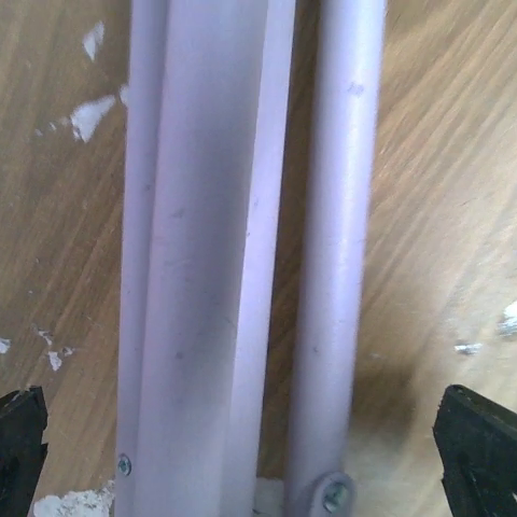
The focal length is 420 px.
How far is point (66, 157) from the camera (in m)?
0.11
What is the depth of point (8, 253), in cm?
11.5
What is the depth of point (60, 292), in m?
0.12
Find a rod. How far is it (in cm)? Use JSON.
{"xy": [350, 26], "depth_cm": 8.6}
